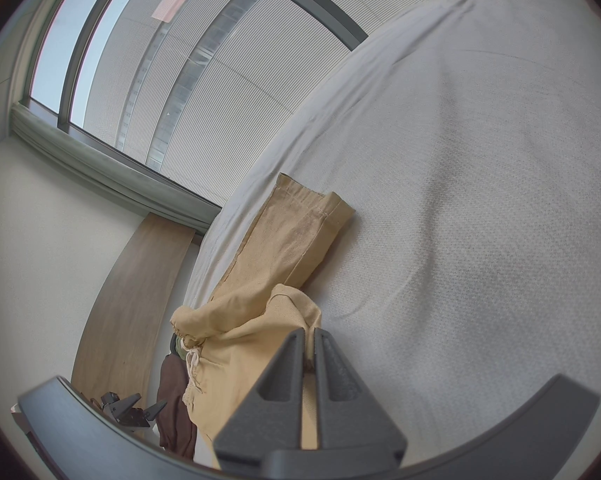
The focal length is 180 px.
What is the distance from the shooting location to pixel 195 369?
0.288m

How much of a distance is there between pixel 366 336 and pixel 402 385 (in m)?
0.037

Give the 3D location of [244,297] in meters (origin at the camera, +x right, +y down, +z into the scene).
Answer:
(-0.052, 0.054, 0.162)

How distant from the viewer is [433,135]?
11.6 centimetres

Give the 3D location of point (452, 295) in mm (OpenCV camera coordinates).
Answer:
(78, 29, 74)

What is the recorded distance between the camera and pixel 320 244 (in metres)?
0.142

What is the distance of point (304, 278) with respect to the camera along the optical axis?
0.148m

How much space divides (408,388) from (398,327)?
0.113 ft

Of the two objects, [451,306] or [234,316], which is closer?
[451,306]

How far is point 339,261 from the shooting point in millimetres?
148

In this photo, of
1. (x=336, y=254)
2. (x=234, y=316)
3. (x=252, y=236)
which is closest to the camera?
(x=336, y=254)

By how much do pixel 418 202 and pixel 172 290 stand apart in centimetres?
127.5

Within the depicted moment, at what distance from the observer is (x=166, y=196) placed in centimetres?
104.7

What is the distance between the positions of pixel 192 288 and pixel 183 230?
610 millimetres

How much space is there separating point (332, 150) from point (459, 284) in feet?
0.784

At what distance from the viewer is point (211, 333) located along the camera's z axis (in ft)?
0.749

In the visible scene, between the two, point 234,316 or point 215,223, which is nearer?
point 234,316

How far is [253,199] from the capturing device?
49.4 cm

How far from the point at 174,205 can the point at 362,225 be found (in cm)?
134.5

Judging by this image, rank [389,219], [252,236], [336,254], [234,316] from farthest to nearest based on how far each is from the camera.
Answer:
[252,236], [234,316], [336,254], [389,219]

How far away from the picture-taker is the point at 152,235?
104.5 cm

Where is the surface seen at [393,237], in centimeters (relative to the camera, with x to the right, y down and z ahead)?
(6.5, -0.1, 11.7)

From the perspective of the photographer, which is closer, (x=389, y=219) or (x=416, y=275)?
(x=416, y=275)
